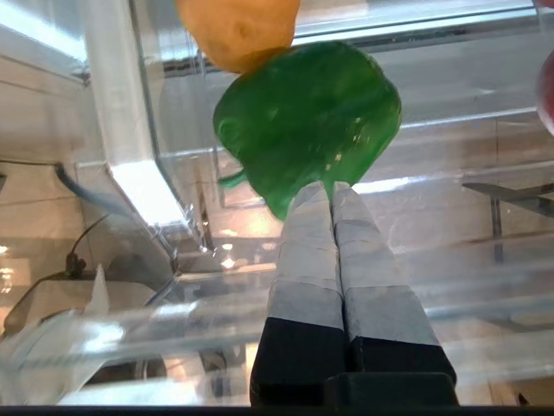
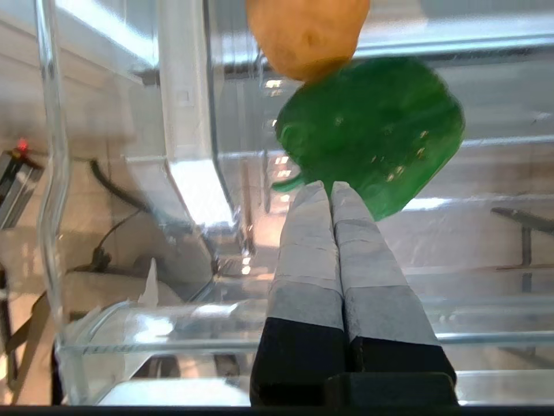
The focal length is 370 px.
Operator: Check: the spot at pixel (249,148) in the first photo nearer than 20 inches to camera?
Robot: Yes.
